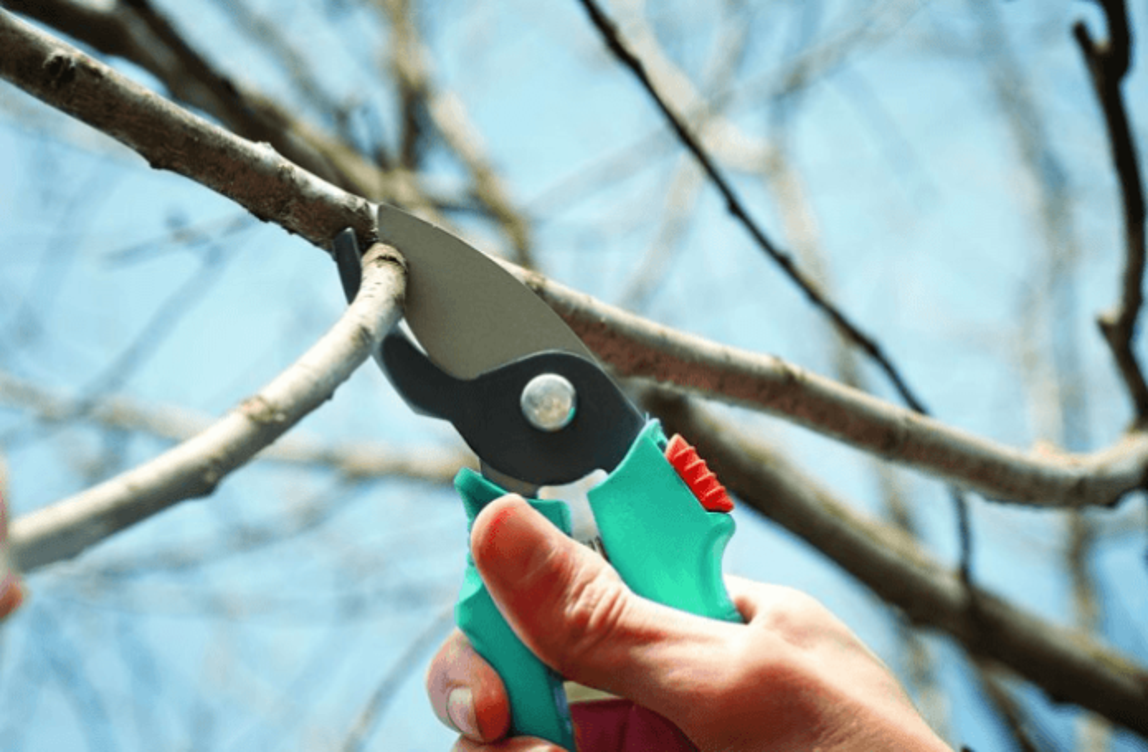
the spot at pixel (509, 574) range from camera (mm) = 293
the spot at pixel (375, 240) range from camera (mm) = 291
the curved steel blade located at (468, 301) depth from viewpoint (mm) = 302
